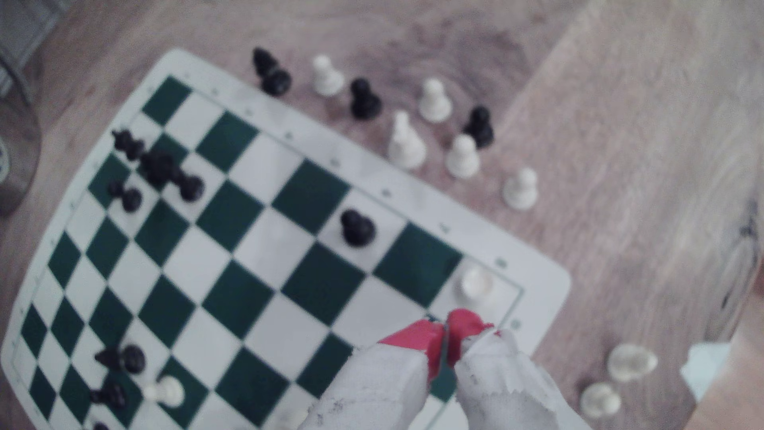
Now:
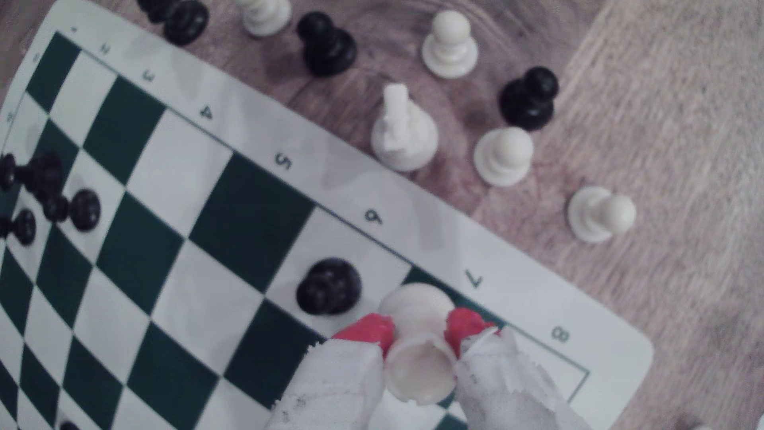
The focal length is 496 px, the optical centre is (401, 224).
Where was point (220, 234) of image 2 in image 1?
[291, 203]
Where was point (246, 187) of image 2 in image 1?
[310, 177]
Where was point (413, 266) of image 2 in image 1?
[409, 221]
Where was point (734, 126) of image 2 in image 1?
[626, 141]
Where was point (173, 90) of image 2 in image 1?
[267, 121]
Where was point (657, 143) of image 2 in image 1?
[563, 154]
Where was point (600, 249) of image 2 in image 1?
[525, 213]
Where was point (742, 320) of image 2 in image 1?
[647, 267]
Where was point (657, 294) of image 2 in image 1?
[569, 244]
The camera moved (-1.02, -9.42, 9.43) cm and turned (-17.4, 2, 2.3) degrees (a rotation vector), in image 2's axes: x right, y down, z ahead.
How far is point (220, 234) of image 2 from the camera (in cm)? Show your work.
Same point in image 1: (291, 203)
Lens distortion: too large to triangulate
Depth by eye ~ 16.2 cm
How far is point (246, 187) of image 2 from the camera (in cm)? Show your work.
Same point in image 1: (310, 177)
Lens distortion: too large to triangulate
Depth by eye ~ 16.2 cm
